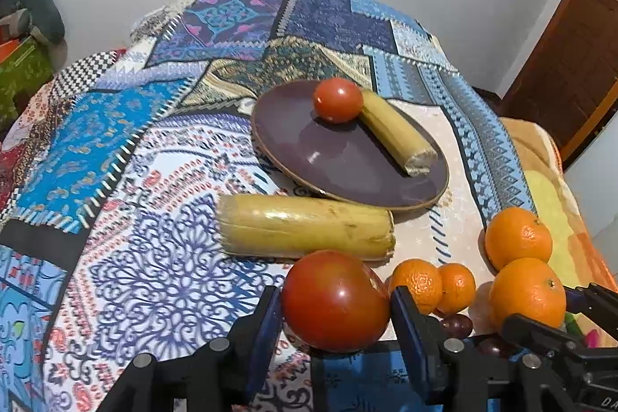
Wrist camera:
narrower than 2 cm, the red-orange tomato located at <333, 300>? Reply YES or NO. NO
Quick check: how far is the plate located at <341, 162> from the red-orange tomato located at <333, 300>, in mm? Around 154 mm.
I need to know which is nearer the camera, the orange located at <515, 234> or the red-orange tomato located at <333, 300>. the red-orange tomato
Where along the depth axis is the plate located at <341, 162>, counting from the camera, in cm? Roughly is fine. I'd estimate 23 cm.
